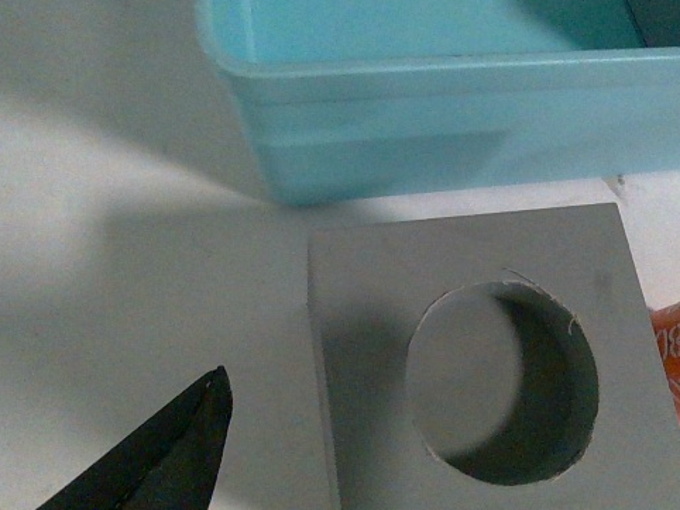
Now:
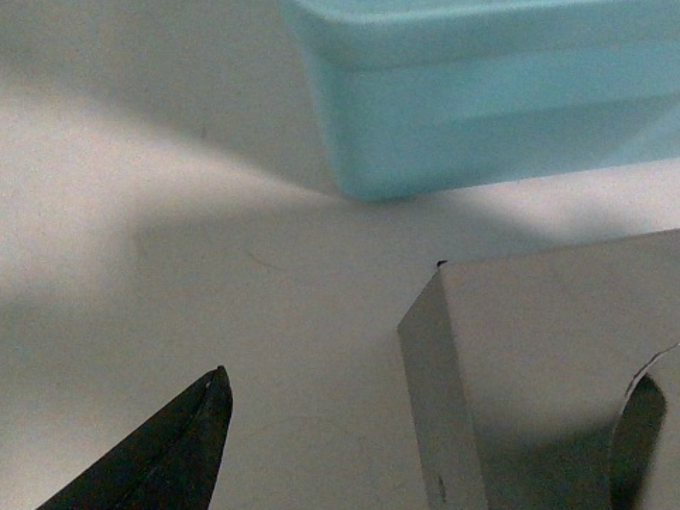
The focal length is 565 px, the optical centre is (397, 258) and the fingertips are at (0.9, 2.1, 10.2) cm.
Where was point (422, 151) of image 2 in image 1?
[321, 165]
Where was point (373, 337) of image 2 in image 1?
[286, 308]
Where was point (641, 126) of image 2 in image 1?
[485, 155]
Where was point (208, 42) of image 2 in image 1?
[172, 79]
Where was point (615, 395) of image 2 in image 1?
[415, 316]
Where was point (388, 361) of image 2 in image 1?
[297, 326]
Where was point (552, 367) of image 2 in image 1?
[375, 297]
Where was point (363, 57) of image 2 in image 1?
[261, 97]
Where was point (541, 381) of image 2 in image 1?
[367, 305]
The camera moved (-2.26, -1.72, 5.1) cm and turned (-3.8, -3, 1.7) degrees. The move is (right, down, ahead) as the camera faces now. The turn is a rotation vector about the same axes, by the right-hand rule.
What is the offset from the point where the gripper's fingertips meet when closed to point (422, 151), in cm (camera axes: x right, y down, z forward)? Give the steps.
Match in image 1: (321, 165)
Lens distortion: small
With the camera's turn undone = (321, 165) rotated by (3.8, 3, -1.7) degrees = (347, 129)
Shift in x = 347 − 422 = -75 px
Pixels from centre = 347 − 397 = -50 px
Depth = (focal length × move right − pixels from centre × move ahead) ÷ shift = (565 × (-2.26) − (-50) × 5.1) ÷ (-75) = (-1276.9 − (-255)) ÷ (-75) = -1021.9 ÷ (-75) = 13.6 cm
Right of the camera = (x − centre x) × depth ÷ focal length = (422 − 397) × 13.6 ÷ 565 = 0.6 cm
Down from the camera = (y − centre y) × depth ÷ focal length = (151 − 258) × 13.6 ÷ 565 = -2.6 cm
Offset = (right, down, depth) − fingertips = (0.6, -2.6, 13.6) − (0.9, 2.1, 10.2) = (-0.3, -4.7, 3.4) cm
Between the fingers? no
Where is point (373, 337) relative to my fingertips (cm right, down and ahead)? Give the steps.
Match in image 1: (286, 308)
Lens distortion: small
With the camera's turn undone = (286, 308) rotated by (3.8, 3, -1.7) degrees = (318, 273)
Shift in y = 273 − 337 = -64 px
Pixels from centre = 273 − 258 = 15 px
Depth = (focal length × move down − pixels from centre × move ahead) ÷ shift = (565 × (-1.72) − 15 × 5.1) ÷ (-64) = (-971.8 − 76.5) ÷ (-64) = -1048.3 ÷ (-64) = 16.4 cm
Right of the camera = (x − centre x) × depth ÷ focal length = (373 − 397) × 16.4 ÷ 565 = -0.7 cm
Down from the camera = (y − centre y) × depth ÷ focal length = (337 − 258) × 16.4 ÷ 565 = 2.3 cm
Offset = (right, down, depth) − fingertips = (-0.7, 2.3, 16.4) − (0.9, 2.1, 10.2) = (-1.6, 0.2, 6.2) cm
Between the fingers? no
